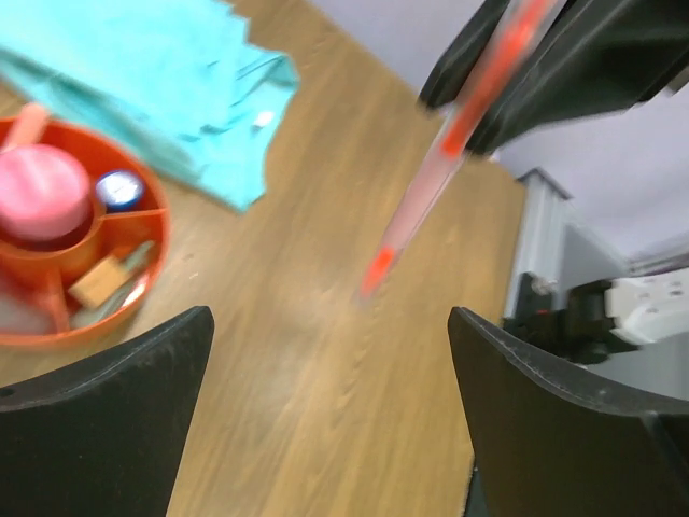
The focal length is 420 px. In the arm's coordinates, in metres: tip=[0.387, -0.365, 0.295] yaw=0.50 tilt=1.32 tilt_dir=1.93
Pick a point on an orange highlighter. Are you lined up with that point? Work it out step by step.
Orange highlighter: pixel (528, 18)
Spot straight below the gripper: (191, 394)
Gap right in the image ≈ -0.001 m
Gap up in the image ≈ 0.040 m
Image right, in the arm's axes = (cos(yaw), sin(yaw)) = (cos(0.50), sin(0.50)) = (0.878, 0.479)
Image up, in the arm's axes = (-sin(yaw), cos(yaw)) = (-0.479, 0.878)
Move = gap right · image right + gap up · image up = -0.001 · (0.878, 0.479) + 0.040 · (-0.479, 0.878) = (-0.020, 0.035) m
Target = tip + move = (0.387, -0.365) + (-0.020, 0.035) = (0.367, -0.330) m
Length of the move = √((-0.020)² + 0.035²) = 0.040 m
Lined up (within 0.02 m)? 0.040 ≥ 0.02, so no
